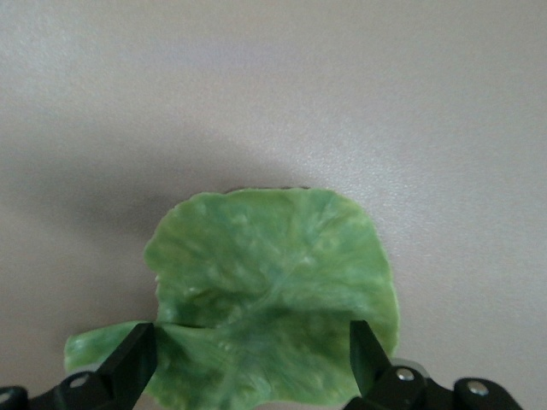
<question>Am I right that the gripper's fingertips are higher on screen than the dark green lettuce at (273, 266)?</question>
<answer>no</answer>
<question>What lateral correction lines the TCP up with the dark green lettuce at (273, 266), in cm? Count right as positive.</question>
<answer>1.0</answer>
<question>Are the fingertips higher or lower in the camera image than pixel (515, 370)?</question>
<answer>higher</answer>
